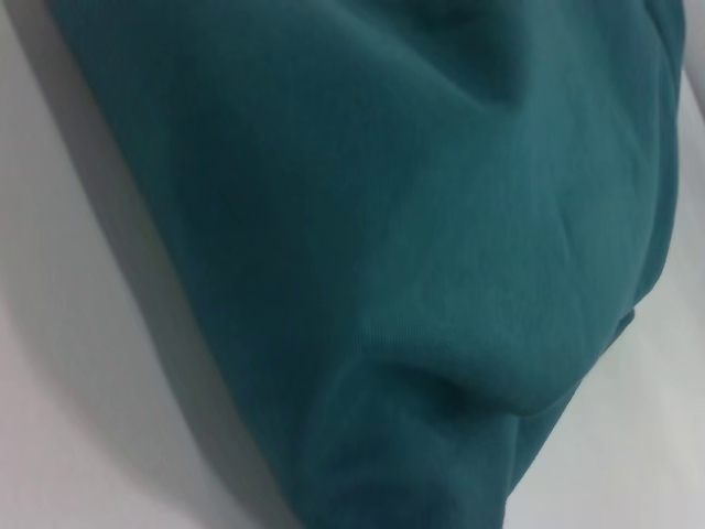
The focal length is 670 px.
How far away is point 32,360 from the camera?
145mm

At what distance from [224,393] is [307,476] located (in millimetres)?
30

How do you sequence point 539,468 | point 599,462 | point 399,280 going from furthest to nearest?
point 599,462, point 539,468, point 399,280

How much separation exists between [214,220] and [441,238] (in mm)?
57

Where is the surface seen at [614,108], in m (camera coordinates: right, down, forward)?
(0.096, -0.057, 0.242)

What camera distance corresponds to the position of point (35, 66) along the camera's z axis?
0.535 ft

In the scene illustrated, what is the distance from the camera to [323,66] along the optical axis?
163mm

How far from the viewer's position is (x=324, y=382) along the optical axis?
0.535 feet

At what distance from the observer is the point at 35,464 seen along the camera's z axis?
0.14 meters

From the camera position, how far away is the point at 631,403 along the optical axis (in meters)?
0.34

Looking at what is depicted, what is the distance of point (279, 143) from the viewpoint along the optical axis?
161mm

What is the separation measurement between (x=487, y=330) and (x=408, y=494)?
4.9cm

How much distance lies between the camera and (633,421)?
34.2cm

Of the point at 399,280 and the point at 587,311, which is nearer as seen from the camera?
the point at 399,280

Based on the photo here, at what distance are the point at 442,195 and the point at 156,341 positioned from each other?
7.9 cm

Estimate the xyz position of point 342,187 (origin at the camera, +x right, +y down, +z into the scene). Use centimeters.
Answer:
(-0.1, -1.9, 15.8)
